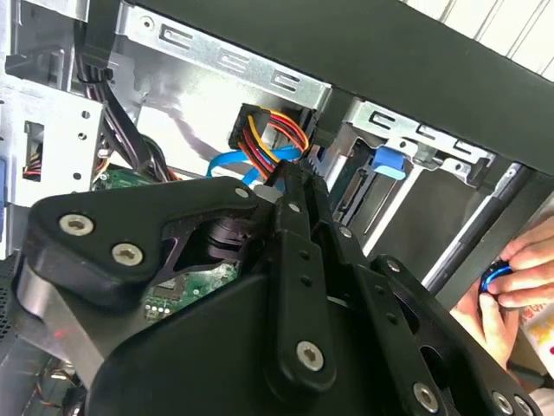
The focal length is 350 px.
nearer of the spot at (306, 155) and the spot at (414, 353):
spot at (414, 353)
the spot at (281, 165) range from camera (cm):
15.5
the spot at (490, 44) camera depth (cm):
31.1
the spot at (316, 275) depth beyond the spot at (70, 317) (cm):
2.2
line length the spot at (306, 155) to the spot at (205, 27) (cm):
12.8
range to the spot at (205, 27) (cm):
12.4
